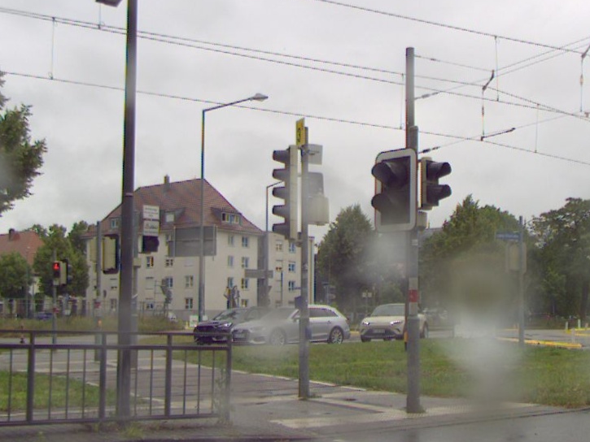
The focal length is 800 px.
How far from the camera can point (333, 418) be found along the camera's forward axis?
29.0 feet

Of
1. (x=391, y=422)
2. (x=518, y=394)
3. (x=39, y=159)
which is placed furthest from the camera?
(x=39, y=159)

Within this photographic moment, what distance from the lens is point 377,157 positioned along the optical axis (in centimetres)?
1006

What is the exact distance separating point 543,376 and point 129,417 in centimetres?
705

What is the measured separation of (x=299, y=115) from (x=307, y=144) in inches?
24.3

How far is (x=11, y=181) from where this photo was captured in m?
30.3

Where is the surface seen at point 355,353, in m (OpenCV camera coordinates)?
(1.55, 3.27, 20.39)

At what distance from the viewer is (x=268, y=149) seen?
12.3 m

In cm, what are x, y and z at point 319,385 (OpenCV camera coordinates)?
(39, 251, 1255)

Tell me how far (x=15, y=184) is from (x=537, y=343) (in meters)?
19.5

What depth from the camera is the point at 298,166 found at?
40.4ft

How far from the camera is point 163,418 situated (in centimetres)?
814

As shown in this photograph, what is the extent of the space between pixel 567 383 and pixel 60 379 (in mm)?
7976

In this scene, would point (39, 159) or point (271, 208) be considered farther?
point (39, 159)

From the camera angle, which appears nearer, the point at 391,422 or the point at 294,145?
the point at 391,422

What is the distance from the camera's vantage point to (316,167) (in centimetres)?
1286

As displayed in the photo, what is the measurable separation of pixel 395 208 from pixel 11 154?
875 inches

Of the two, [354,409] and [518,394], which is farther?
[518,394]

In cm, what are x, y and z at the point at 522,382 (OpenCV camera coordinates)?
(331, 226, 1158)

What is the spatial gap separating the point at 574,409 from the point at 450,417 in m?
1.92

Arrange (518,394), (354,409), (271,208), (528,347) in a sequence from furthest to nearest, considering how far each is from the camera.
(528,347) → (271,208) → (518,394) → (354,409)

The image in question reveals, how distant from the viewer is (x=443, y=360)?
58.0 ft

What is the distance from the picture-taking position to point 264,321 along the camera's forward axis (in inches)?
1006
